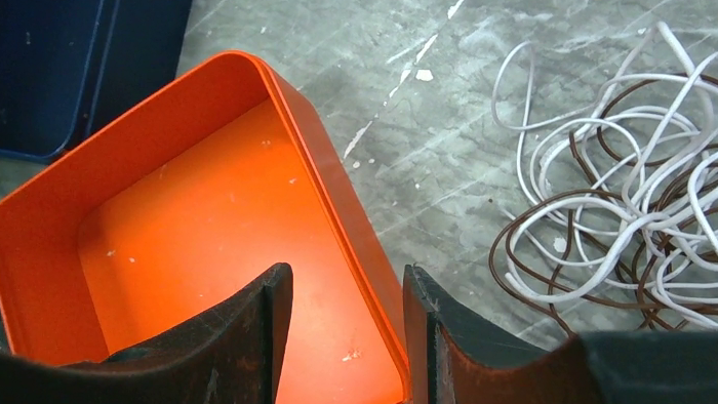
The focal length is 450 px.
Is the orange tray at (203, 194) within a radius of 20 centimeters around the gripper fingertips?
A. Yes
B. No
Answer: A
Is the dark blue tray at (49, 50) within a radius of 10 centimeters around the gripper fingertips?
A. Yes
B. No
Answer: B
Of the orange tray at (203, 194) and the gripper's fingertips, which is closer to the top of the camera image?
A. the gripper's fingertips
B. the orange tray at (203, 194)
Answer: B
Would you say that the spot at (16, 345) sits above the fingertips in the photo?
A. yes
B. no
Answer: B
